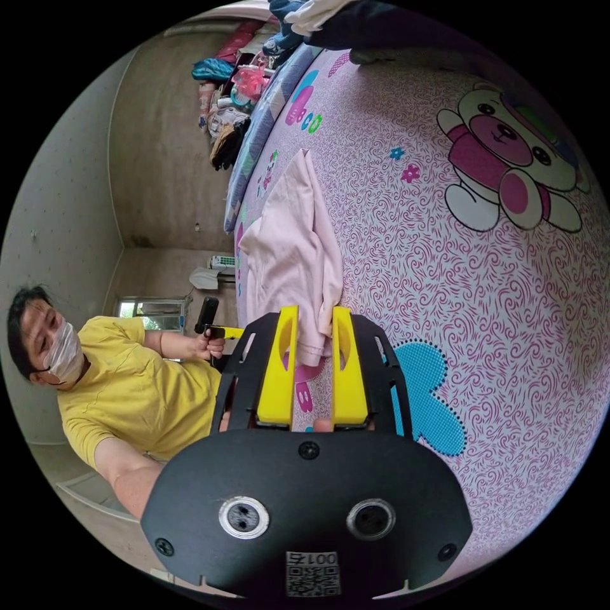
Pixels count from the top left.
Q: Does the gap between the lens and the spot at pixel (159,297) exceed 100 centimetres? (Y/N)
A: Y
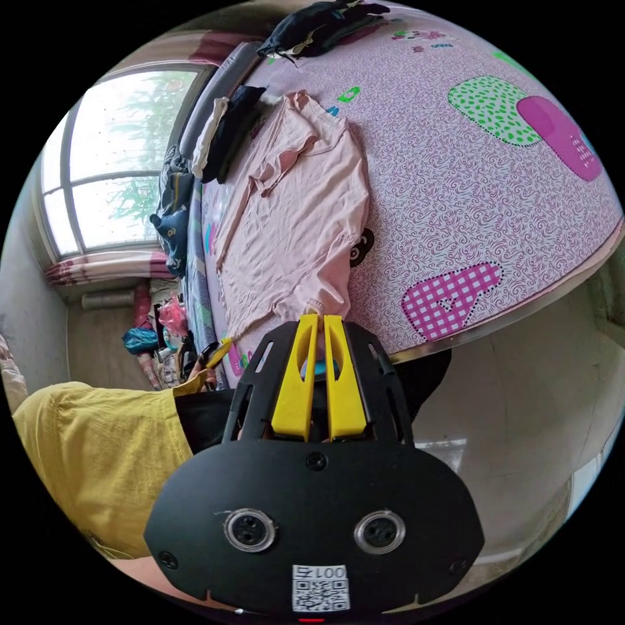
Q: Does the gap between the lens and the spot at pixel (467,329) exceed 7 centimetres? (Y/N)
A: Y
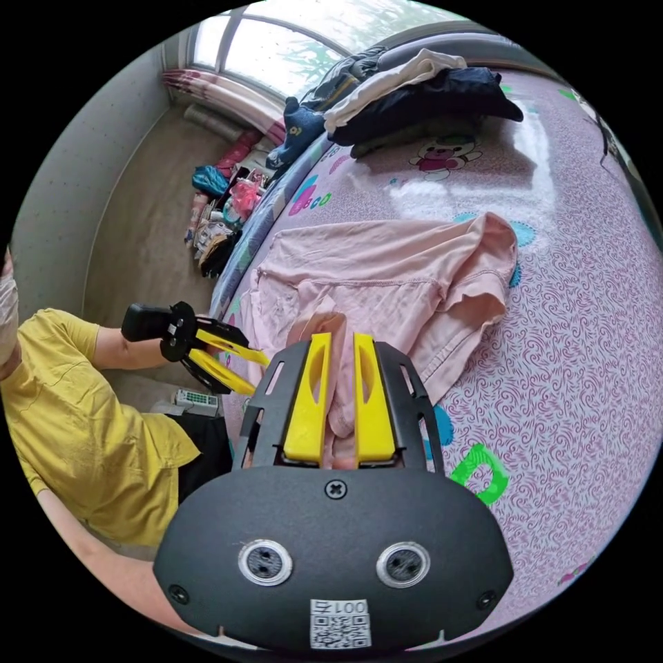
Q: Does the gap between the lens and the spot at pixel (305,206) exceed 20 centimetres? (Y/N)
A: Y
